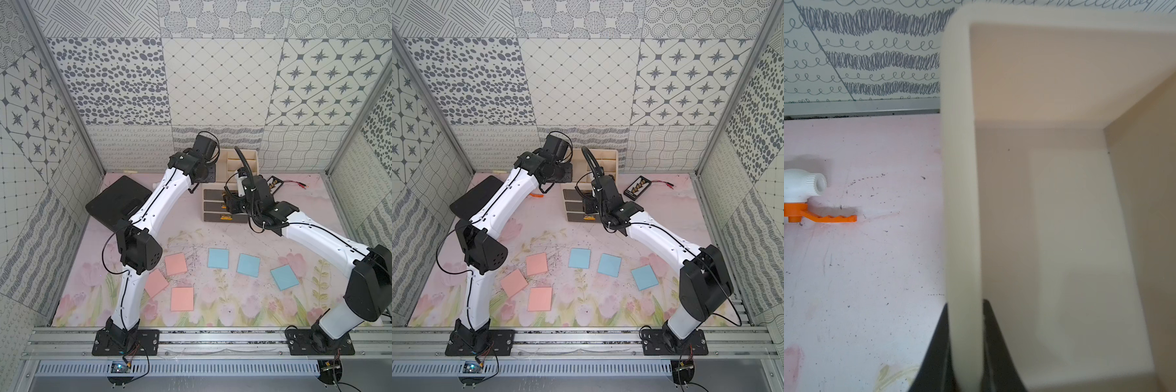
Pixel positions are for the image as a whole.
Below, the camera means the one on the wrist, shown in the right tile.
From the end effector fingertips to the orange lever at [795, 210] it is 30 centimeters.
